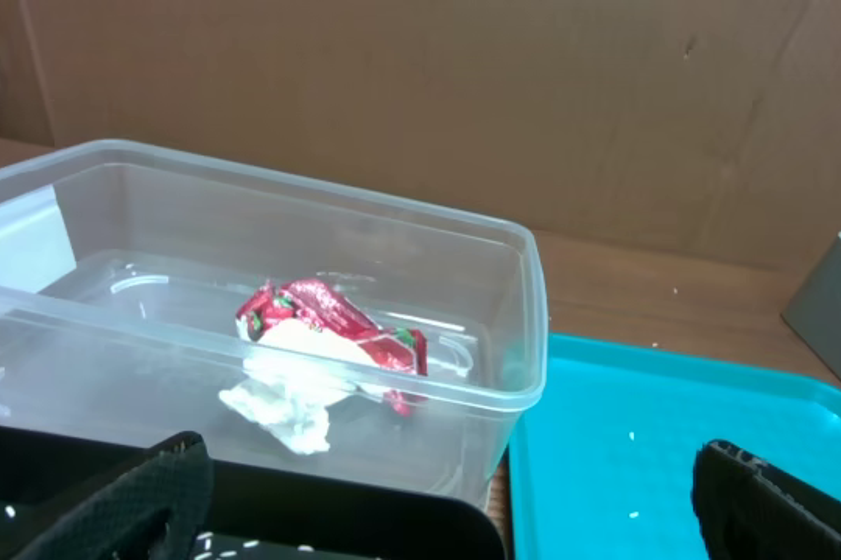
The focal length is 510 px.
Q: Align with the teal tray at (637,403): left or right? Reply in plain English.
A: To bring the tool in line with the teal tray at (637,403), nudge it right.
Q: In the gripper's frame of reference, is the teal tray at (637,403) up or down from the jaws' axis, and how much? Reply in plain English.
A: The TCP, moving up or down in the end effector's frame to center on the teal tray at (637,403), needs to go 174 mm down.
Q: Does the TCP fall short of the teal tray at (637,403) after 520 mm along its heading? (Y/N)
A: N.
